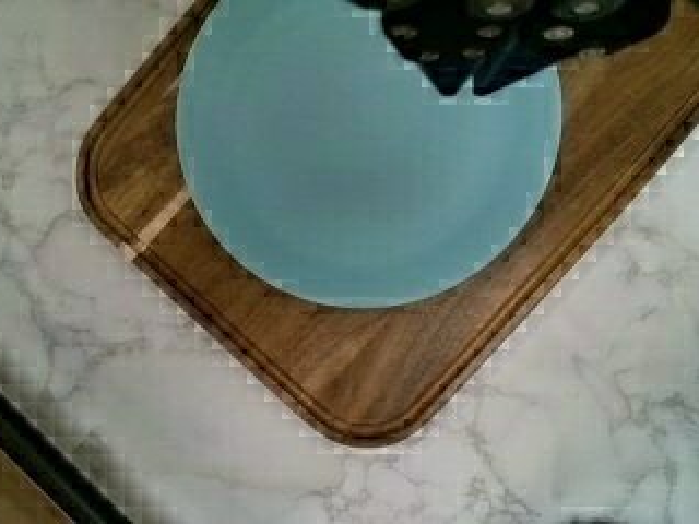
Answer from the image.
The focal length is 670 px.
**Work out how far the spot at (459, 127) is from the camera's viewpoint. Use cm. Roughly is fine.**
The depth is 46cm.

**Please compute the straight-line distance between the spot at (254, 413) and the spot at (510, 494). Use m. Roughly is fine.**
roughly 0.18m

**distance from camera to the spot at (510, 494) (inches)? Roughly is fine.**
18in from the camera.

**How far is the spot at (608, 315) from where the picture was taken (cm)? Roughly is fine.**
Approximately 46cm.

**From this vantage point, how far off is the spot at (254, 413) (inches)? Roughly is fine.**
Its depth is about 19in.

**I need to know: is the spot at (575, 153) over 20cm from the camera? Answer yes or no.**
Yes

